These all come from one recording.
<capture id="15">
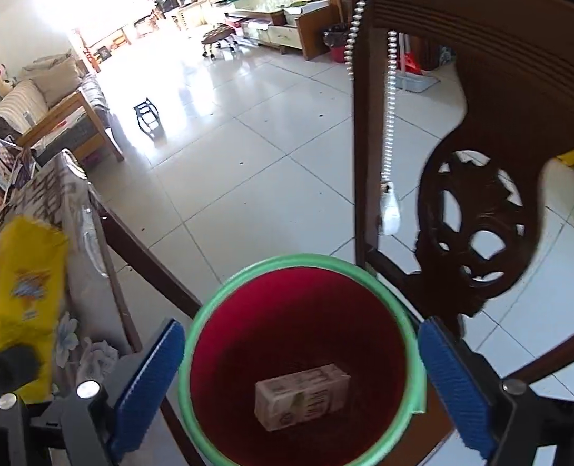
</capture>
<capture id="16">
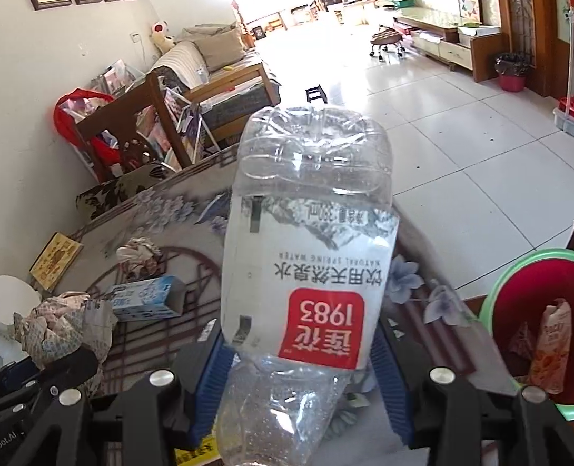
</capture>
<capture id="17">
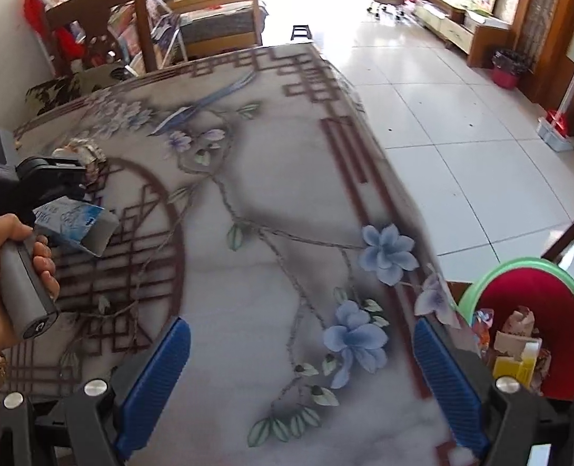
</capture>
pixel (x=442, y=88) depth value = 175 centimeters
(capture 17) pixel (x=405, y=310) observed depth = 26 centimeters
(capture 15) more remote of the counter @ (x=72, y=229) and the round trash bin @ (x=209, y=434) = the counter
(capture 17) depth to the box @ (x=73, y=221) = 30 centimeters
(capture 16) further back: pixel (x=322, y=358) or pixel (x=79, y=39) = pixel (x=79, y=39)
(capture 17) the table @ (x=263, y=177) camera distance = 36 centimeters
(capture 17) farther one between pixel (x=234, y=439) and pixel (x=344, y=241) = pixel (x=344, y=241)
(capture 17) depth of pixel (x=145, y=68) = 83 centimeters
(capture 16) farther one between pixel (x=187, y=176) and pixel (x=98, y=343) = pixel (x=187, y=176)
